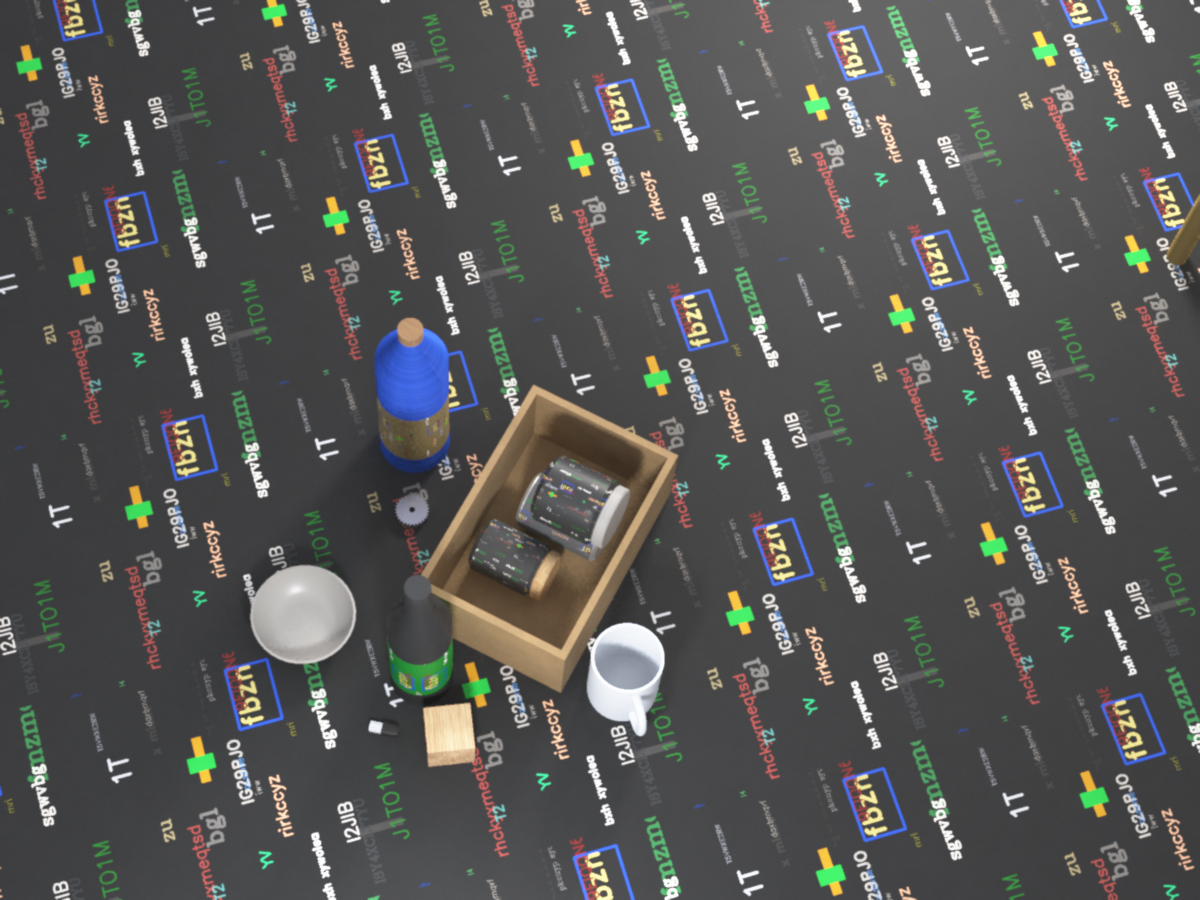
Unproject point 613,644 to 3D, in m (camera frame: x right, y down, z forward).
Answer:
(0.016, 0.235, 2.832)

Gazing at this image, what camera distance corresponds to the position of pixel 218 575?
289.4 cm

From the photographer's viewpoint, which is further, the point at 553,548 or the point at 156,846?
the point at 553,548

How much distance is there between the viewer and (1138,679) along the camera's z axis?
2.90 m

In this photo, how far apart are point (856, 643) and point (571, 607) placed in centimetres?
35.6

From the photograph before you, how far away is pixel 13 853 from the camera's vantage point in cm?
273.8

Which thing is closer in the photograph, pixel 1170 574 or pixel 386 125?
pixel 1170 574

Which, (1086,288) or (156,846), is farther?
(1086,288)

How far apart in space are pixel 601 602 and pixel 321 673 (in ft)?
1.16

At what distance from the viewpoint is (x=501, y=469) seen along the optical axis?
2.90m

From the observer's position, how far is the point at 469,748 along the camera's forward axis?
9.064 ft

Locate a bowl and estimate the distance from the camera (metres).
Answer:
(303,614), 2.875 metres

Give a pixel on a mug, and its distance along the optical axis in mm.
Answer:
[625,674], 2866 mm

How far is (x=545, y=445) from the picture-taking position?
298.8cm

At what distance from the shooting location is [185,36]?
10.548 feet

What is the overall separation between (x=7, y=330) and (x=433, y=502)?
0.60 metres

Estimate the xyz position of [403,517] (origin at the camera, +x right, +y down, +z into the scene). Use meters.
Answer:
(-0.246, 0.084, 2.927)

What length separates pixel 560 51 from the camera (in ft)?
10.62

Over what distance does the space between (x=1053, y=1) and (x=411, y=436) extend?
45.78 inches
